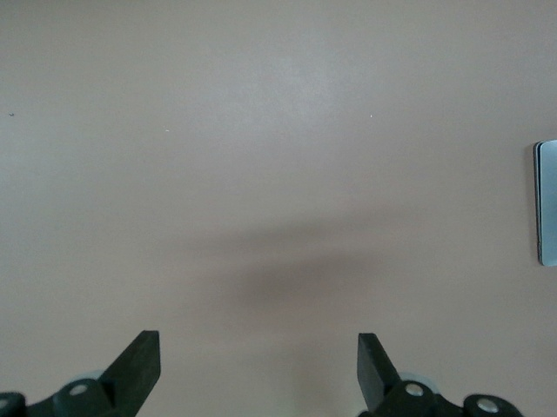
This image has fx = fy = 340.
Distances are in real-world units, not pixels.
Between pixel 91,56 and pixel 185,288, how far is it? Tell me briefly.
Just about 40.8 cm.

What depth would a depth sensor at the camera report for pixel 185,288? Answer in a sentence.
It's 59.2 cm away.

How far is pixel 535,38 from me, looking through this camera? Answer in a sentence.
Its depth is about 50.8 cm.

